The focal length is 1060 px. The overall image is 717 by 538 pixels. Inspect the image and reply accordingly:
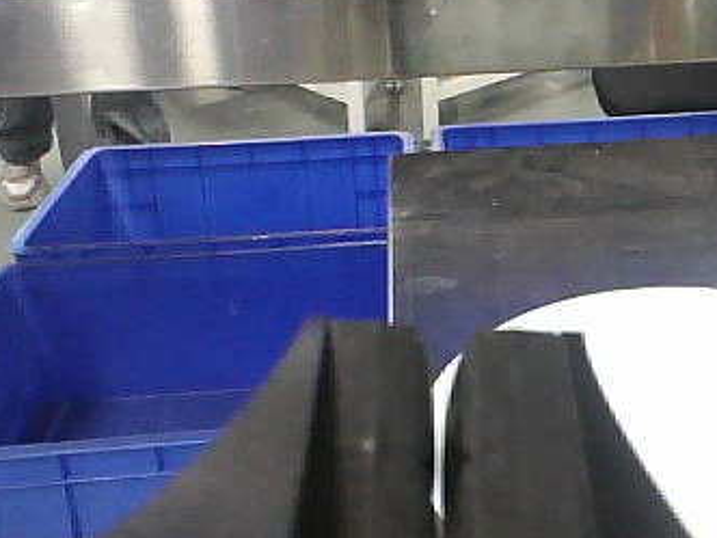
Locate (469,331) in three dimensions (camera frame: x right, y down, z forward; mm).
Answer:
(46, 26, 447)

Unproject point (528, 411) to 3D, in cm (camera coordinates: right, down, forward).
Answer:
(1.5, 1.3, 9.8)

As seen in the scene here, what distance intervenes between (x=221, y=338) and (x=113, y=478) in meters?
0.374

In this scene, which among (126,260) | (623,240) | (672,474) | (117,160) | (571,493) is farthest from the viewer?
(117,160)

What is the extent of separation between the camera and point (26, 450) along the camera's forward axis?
861 mm

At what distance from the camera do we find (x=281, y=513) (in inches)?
3.16

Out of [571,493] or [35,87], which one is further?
[35,87]

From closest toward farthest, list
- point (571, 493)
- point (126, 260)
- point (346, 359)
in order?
point (571, 493)
point (346, 359)
point (126, 260)

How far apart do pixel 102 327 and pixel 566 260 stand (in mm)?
819

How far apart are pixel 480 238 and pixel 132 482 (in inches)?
17.63

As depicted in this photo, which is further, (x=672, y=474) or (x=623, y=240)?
(x=623, y=240)

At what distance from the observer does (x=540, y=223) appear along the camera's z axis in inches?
21.12

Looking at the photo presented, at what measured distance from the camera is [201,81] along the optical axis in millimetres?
612

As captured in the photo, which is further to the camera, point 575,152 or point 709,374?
point 575,152

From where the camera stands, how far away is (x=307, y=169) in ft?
4.994

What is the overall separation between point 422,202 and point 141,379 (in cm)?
74.7

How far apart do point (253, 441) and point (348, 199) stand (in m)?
1.451

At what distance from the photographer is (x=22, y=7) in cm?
60.0

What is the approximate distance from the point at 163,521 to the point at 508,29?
1.780 ft

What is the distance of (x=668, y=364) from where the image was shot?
40.2cm

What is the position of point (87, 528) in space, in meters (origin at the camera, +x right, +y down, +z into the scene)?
(-0.214, 0.204, 0.887)

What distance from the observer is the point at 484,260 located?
0.509m

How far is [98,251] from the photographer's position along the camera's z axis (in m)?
1.188
